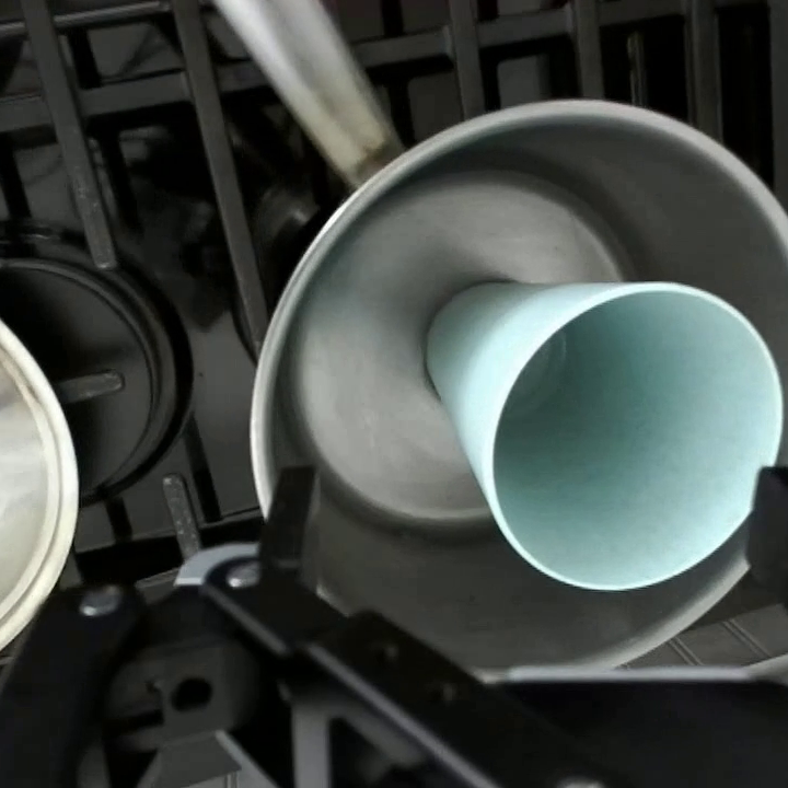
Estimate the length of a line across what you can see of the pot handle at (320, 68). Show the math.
Real size ≈ 2.3 cm
Endpoints: (281, 96), (348, 49)
Size in pixels = sqrt((348 - 281)^2 + (96 - 49)^2) = 82 px
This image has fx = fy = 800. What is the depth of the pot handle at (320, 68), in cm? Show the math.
Depth = focal length * real size / size in pixels = 800 * 2.3 / 82 = 22.4 cm
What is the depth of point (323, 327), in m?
0.323
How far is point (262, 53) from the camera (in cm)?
21.3
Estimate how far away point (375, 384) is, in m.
0.338
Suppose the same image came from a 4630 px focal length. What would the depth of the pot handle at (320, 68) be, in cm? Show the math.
Depth = focal length * real size / size in pixels = 4630 * 2.3 / 82 = 129.9 cm
